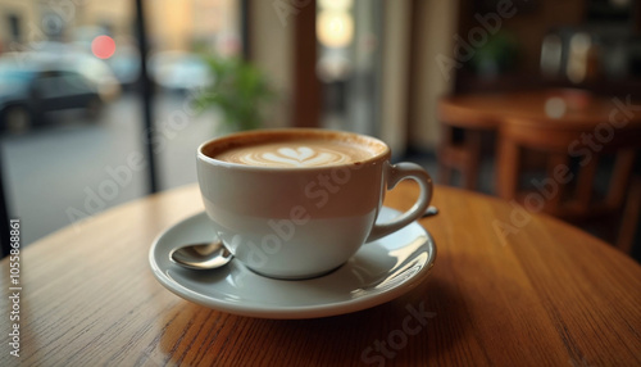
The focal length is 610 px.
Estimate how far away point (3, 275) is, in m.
0.342
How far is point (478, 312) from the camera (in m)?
0.312
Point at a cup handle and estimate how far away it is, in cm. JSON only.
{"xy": [416, 208], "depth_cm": 35.0}
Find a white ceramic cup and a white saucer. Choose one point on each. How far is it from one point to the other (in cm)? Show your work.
White ceramic cup: pixel (303, 205), depth ≈ 30.1 cm
White saucer: pixel (298, 295), depth ≈ 30.7 cm
Difference across the image ≈ 4.6 cm
Depth difference = 30.7 - 30.1 = 0.6 cm
Distance = √(difference across the image² + depth difference²) = √(4.6² + 0.6²) = 4.6 cm
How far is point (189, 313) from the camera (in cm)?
31.2
